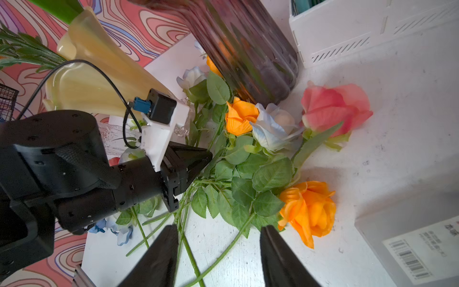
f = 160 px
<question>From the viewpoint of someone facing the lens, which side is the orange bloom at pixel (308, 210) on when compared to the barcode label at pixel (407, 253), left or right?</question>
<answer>Right</answer>
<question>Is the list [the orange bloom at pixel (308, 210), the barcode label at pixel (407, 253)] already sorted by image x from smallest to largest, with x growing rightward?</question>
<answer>Yes</answer>
